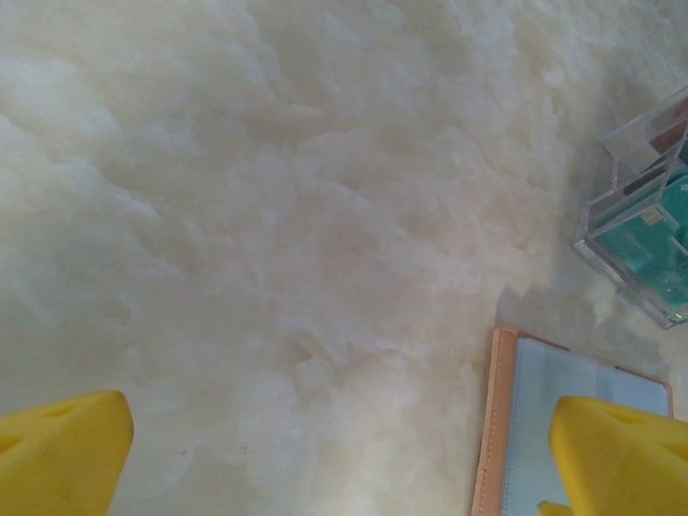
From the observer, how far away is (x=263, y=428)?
15.8 cm

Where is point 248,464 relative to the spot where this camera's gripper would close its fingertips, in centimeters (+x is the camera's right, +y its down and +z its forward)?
(-3.3, 4.0, 5.9)

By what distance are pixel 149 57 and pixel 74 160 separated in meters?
0.052

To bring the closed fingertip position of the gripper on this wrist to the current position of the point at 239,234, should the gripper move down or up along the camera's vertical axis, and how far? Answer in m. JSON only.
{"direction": "up", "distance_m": 0.045}

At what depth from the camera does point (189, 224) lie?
0.160m

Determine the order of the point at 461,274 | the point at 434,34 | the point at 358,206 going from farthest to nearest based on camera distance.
the point at 434,34, the point at 461,274, the point at 358,206

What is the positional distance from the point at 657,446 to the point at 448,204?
0.165 metres

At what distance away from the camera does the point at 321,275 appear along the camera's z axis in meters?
0.181

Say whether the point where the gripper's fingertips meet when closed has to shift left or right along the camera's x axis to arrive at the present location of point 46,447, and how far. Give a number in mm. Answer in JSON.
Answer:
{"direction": "left", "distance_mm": 49}

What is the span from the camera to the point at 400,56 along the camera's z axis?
0.226m

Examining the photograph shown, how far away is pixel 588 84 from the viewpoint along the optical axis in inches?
12.04

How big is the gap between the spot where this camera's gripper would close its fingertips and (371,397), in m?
0.091

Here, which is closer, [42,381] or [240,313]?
[42,381]

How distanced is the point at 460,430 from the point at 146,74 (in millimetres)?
204

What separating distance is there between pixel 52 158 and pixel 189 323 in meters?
0.073

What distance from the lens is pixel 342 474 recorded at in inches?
6.61

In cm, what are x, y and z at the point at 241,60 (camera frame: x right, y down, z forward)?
(-4.2, -8.8, 18.3)

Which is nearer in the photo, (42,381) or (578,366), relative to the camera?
(42,381)

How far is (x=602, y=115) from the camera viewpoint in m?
0.307

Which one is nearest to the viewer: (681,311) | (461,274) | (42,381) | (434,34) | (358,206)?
(42,381)

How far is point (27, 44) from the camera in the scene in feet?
0.482

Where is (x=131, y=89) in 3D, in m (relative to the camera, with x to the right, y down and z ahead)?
(-0.078, -0.065, 0.160)

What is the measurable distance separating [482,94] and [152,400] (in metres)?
0.236

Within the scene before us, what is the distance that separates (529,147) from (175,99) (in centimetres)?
20.6

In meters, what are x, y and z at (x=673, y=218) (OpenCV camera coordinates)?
(0.198, -0.025, 0.246)

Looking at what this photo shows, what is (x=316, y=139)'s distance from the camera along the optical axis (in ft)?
0.631

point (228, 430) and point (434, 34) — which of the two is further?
point (434, 34)
